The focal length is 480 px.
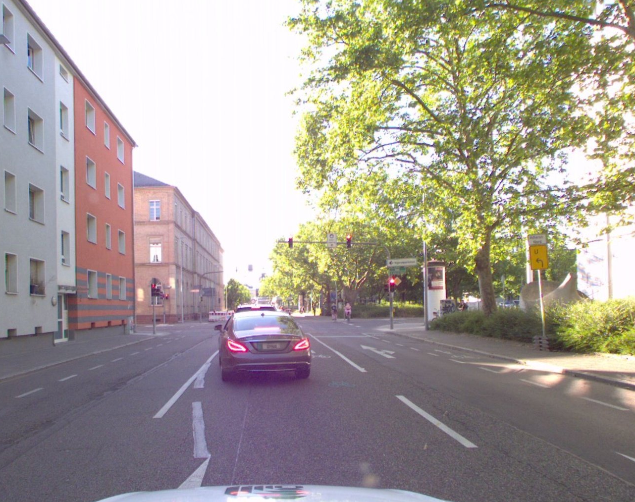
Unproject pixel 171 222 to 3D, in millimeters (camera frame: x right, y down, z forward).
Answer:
(-14820, -2826, 47155)

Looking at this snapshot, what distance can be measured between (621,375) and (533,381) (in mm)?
1889

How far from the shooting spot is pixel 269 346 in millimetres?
9171

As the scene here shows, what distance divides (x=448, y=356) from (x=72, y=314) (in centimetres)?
1603

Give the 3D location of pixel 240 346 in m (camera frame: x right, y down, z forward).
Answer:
(-1.52, 1.83, 9.06)

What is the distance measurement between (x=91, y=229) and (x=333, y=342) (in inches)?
533

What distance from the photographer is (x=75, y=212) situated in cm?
2097

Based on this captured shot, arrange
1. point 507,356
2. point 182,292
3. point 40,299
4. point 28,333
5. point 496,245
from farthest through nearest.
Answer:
point 182,292
point 496,245
point 40,299
point 28,333
point 507,356

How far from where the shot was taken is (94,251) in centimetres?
2303

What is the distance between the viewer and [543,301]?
18.1 meters

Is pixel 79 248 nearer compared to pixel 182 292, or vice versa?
pixel 79 248

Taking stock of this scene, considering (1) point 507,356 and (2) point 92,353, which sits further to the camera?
(2) point 92,353

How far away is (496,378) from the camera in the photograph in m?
10.2

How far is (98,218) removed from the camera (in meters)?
23.8

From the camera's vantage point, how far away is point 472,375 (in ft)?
34.5

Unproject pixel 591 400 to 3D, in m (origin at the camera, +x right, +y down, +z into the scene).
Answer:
(4.26, 2.36, 7.99)

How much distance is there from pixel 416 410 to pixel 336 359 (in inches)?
265

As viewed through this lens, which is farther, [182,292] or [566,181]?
[182,292]

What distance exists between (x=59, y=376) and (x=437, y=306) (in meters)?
25.7

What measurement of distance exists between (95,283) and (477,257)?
59.2 ft

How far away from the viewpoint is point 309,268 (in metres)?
69.9

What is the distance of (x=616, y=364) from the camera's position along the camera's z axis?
11525 millimetres

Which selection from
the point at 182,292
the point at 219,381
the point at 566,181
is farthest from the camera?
the point at 182,292
